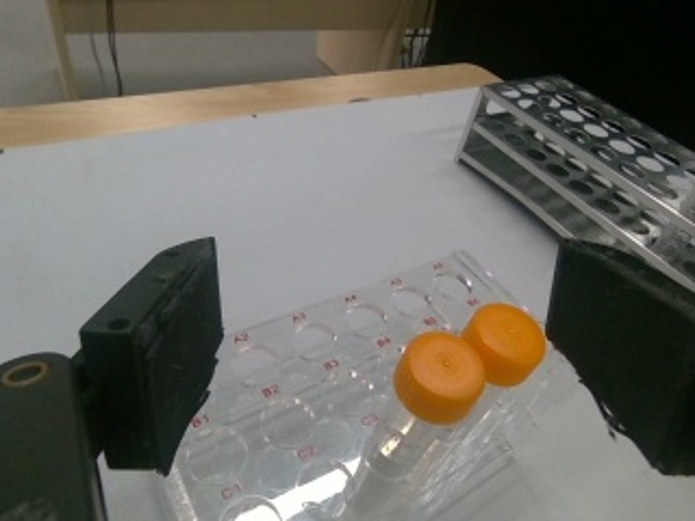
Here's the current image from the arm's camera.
Would a gripper nudging the metal rack seen at (565, 146) straight to the image's closest side edge push it left or right?
right

In a horizontally flipped print of this photo, which half, left or right, should you tell a friend to check for the part of the metal rack seen at (565, 146)?
left

